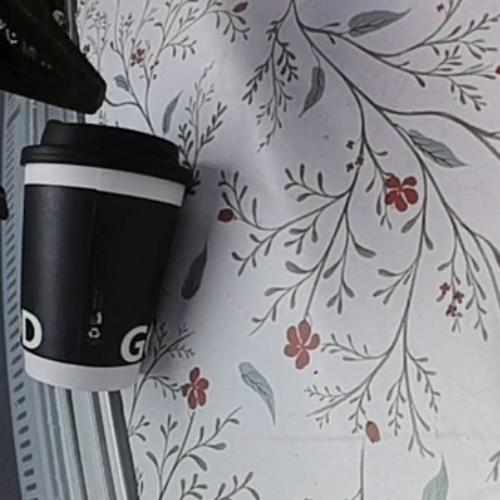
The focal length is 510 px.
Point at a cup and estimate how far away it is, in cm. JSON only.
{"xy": [106, 186], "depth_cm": 21.2}
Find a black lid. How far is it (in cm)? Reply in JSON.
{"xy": [93, 145], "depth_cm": 21.0}
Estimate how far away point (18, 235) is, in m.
0.41
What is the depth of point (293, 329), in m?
0.21
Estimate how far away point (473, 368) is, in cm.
15.6
